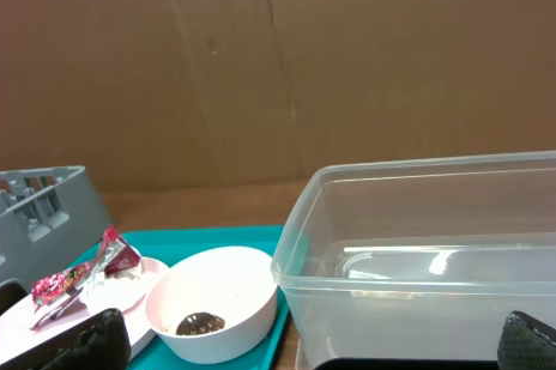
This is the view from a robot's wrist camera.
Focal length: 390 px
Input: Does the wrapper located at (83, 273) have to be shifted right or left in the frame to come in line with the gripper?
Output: right
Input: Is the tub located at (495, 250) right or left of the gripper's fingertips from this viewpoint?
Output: right
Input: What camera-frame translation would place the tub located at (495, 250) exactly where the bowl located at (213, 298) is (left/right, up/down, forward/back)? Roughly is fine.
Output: left: 11 in; down: 2 in; back: 1 in
